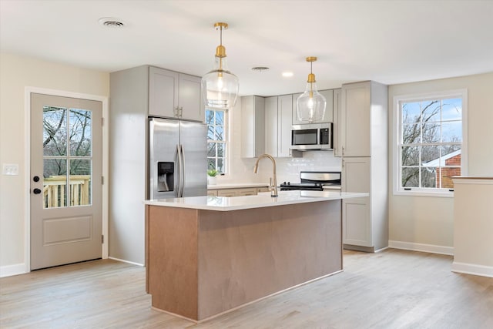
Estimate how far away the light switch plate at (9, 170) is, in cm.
454.3
